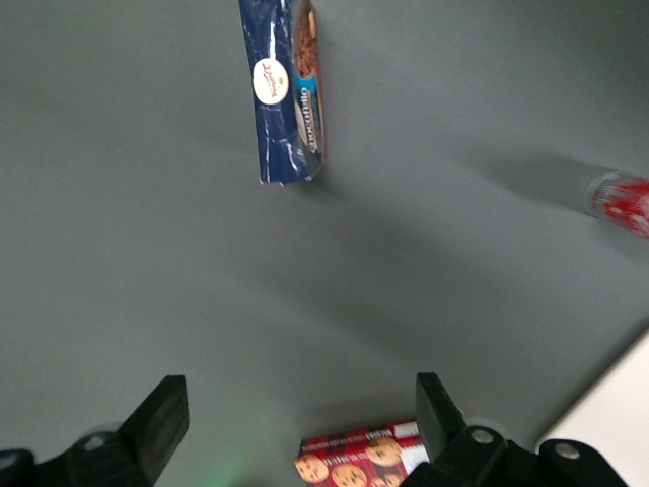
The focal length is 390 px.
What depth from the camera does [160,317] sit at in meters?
0.534

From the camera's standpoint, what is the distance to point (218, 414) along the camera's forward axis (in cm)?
58.5

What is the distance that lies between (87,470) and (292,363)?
459 millimetres

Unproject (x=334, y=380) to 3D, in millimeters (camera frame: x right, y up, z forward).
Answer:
(9, -183, 543)

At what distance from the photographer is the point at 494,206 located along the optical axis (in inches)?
17.29

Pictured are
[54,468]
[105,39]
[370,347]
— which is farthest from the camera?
[370,347]

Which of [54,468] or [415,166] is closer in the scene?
[54,468]

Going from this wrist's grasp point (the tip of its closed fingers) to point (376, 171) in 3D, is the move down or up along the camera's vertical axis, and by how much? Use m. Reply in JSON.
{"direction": "up", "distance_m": 0.138}

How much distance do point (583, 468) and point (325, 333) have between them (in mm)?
439

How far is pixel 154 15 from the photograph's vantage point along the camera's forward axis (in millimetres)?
396

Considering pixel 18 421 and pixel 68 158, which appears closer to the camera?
pixel 68 158

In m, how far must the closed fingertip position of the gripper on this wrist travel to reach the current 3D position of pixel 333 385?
0.407

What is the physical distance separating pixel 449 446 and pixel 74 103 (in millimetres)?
510

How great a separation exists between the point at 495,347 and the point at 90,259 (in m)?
0.539

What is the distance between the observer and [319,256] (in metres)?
0.483

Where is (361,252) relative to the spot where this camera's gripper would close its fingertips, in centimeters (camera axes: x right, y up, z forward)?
(5.3, 4.8, 31.3)

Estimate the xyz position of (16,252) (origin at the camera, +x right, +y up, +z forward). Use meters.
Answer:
(-0.418, -0.004, 0.526)

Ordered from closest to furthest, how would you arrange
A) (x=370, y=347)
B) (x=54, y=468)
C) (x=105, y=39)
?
(x=54, y=468) < (x=105, y=39) < (x=370, y=347)

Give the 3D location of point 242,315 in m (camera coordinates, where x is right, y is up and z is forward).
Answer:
(-0.112, -0.087, 0.520)

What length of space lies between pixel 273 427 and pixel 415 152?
43.8 cm

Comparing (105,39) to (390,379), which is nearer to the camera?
(105,39)

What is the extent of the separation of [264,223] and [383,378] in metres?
0.265

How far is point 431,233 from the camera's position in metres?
0.460

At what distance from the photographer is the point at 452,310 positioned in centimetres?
49.2

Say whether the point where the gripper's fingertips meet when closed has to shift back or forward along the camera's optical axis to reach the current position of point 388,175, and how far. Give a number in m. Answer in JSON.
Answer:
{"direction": "forward", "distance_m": 0.277}

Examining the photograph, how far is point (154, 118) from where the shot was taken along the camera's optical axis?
43.4 cm

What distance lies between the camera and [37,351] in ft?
1.905
